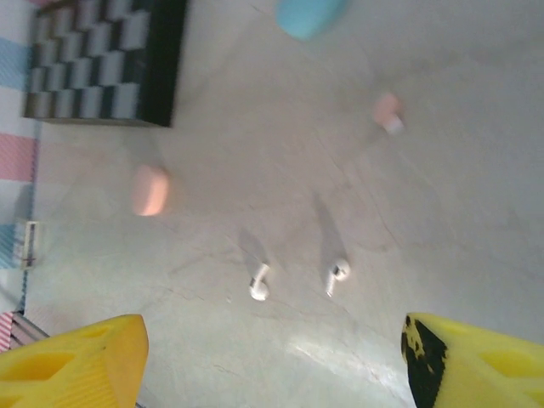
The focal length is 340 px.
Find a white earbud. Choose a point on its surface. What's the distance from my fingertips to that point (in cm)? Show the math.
Where the fingertips would meet: at (273, 331), depth ~ 9.3 cm
White earbud: at (341, 269), depth ~ 25.7 cm
Ahead = object depth - fingertip depth = 25.7 - 9.3 = 16.4 cm
Right of the fingertips ~ 5.5 cm
Down from the fingertips ~ 1.5 cm
Distance = sqrt(ahead**2 + right**2 + down**2) = sqrt(16.4**2 + 5.5**2 + 1.5**2) = 17.4 cm
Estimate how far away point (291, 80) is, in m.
0.295
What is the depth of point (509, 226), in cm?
19.8
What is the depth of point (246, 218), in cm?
31.9
